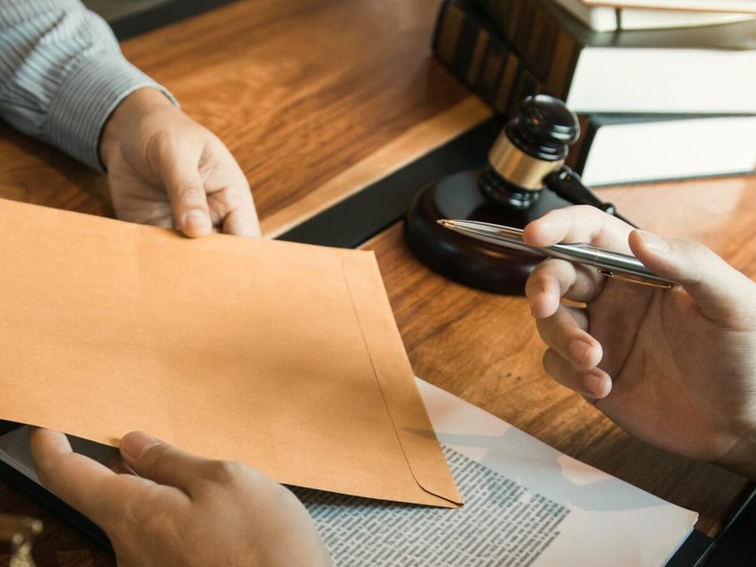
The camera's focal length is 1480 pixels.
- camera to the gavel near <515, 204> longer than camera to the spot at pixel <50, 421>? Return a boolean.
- True
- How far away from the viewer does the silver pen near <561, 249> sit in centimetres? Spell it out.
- Sixty-nine centimetres
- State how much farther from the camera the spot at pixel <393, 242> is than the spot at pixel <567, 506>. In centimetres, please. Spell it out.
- Seventeen centimetres
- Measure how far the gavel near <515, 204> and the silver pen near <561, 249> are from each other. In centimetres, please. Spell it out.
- Twelve centimetres
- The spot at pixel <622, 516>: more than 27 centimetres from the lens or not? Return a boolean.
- True
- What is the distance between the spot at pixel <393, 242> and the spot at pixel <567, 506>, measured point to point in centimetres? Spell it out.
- Twenty-three centimetres
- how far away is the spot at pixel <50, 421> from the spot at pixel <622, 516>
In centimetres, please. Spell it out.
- Twenty-five centimetres
